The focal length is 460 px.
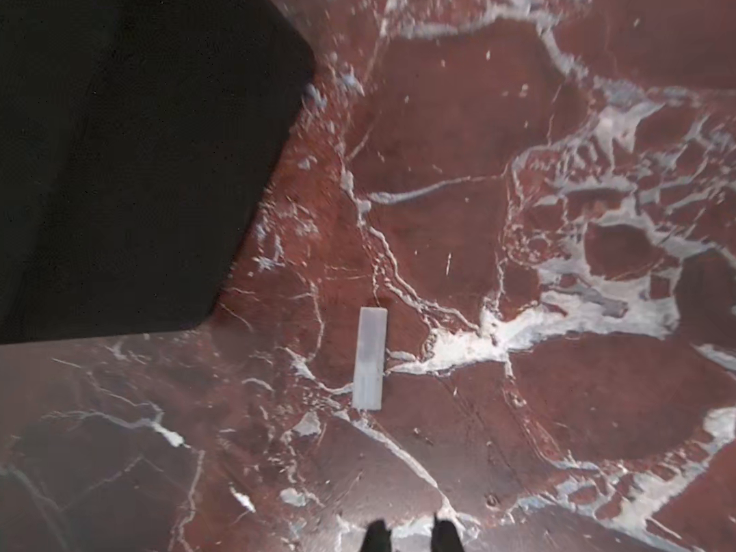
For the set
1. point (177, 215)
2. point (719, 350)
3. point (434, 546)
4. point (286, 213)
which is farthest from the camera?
point (286, 213)

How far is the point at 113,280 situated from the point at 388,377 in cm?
11.2

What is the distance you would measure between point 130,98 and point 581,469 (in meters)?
0.195

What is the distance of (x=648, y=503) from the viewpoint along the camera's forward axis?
156 mm

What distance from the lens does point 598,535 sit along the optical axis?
6.37 inches

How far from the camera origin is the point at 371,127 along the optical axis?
0.702 feet

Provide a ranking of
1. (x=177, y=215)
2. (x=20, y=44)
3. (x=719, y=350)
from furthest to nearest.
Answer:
(x=177, y=215)
(x=719, y=350)
(x=20, y=44)

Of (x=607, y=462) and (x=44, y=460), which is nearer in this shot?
(x=607, y=462)

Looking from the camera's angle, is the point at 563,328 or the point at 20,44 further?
the point at 563,328

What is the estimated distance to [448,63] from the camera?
201mm

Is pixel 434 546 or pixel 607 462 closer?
pixel 434 546

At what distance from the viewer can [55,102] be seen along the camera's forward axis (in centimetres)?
12.6

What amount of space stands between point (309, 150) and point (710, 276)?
0.575ft

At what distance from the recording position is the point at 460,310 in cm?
19.0

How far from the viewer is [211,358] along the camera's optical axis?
0.240m

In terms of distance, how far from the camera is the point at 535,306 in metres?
0.177

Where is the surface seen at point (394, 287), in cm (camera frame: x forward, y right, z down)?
(20.3, 1.2, 0.5)

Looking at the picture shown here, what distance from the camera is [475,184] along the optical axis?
192 millimetres

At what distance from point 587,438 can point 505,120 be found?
0.122 meters

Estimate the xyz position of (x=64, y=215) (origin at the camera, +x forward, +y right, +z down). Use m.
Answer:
(0.150, -0.092, -0.017)

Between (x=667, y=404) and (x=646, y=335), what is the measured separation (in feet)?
0.078

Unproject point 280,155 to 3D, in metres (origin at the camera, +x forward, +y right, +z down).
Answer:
(0.233, -0.042, -0.055)

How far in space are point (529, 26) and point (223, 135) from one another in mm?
133
